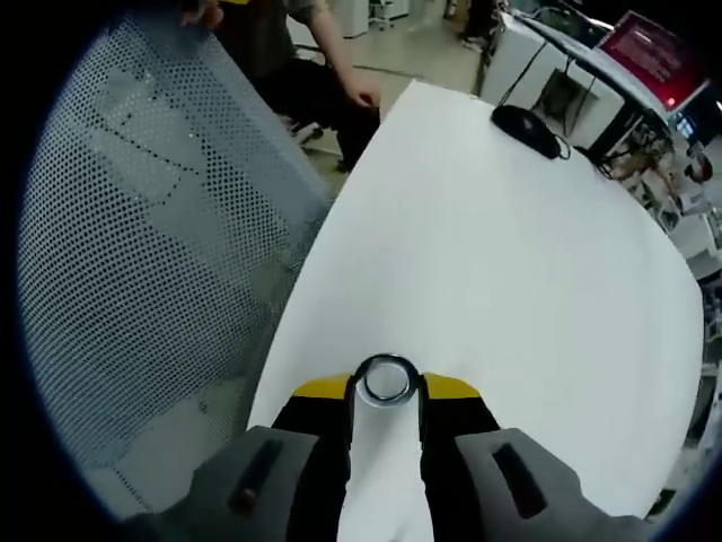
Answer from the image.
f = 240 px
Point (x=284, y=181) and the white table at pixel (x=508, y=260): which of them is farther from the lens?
the white table at pixel (x=508, y=260)
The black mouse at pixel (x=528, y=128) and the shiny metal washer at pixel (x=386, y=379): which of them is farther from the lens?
the black mouse
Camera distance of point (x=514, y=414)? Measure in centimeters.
15.6 cm
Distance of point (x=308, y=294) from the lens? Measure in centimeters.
18.5 cm
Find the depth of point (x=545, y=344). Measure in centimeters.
17.6 cm
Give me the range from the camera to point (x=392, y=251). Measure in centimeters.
19.9 cm
